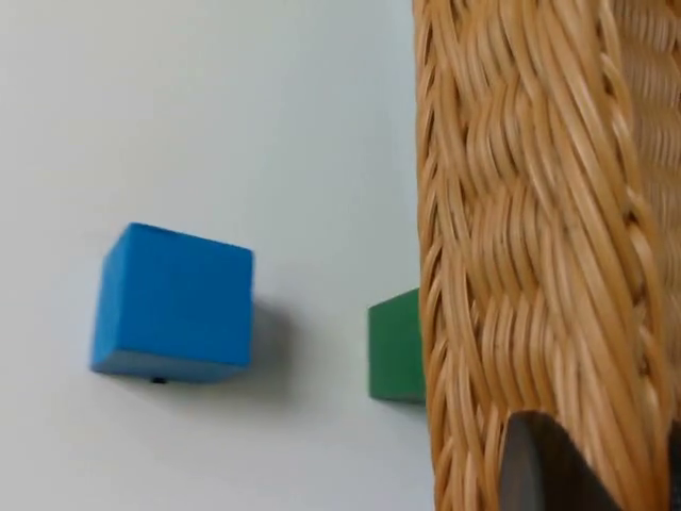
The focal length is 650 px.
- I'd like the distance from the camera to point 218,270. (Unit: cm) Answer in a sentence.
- The estimated depth of point 218,270 from the camera is 26.3cm.
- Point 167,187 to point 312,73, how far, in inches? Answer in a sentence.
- The distance of point 167,187 from point 312,73 is about 4.9in.
